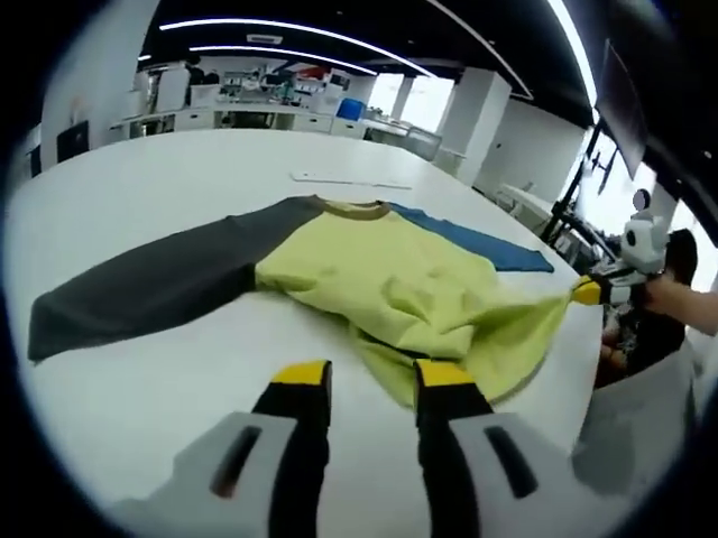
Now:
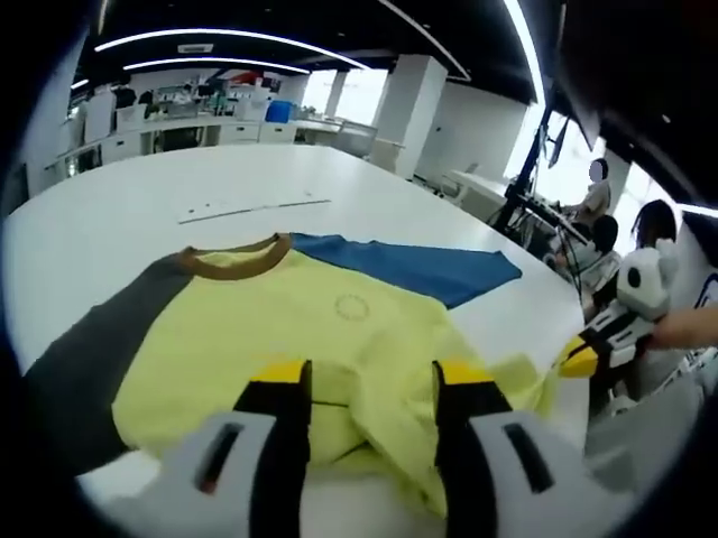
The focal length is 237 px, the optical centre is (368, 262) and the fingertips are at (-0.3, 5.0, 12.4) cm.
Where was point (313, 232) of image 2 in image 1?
[403, 205]
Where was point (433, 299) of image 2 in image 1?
[487, 260]
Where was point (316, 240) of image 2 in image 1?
[407, 210]
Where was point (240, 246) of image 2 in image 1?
[352, 202]
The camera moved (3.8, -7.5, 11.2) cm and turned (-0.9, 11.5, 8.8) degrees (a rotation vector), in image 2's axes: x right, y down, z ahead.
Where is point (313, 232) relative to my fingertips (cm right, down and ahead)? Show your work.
In image 1: (403, 205)
Lens distortion: small
With the camera's turn undone = (403, 205) rotated by (0.9, -11.5, -8.8) degrees = (346, 200)
Parallax in x = 346 - 313 = 33 px
Pixels from centre = 346 - 368 = -22 px
Depth = (focal length * move right - pixels from centre * move ahead) / parallax = (237 * 3.8 - (-22) * 11.2) / 33 = (900.6 - (-246.4)) / 33 = 1147 / 33 = 34.8 cm
Right of the camera ≈ -8.3 cm
Down from the camera ≈ -4.5 cm
From the fingertips = (right, down, depth) - fingertips = (-8.3, -4.5, 34.8) - (-0.3, 5.0, 12.4) = (-8.0, -9.5, 22.4) cm
Between the fingers? no
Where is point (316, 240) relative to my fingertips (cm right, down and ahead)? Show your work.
In image 1: (407, 210)
Lens distortion: small
With the camera's turn undone = (407, 210) rotated by (0.9, -11.5, -8.8) degrees = (351, 205)
Parallax in x = 351 - 316 = 35 px
Pixels from centre = 351 - 368 = -17 px
Depth = (focal length * move right - pixels from centre * move ahead) / parallax = (237 * 3.8 - (-17) * 11.2) / 35 = (900.6 - (-190.4)) / 35 = 1091 / 35 = 31.2 cm
Right of the camera = (x - centre x) * depth / focal length = (316 - 368) * 31.2 / 237 = -6.8 cm
Down from the camera = (y - centre y) * depth / focal length = (240 - 262) * 31.2 / 237 = -2.9 cm
From the fingertips = (right, down, depth) - fingertips = (-6.8, -2.9, 31.2) - (-0.3, 5.0, 12.4) = (-6.5, -7.9, 18.8) cm
Between the fingers? no
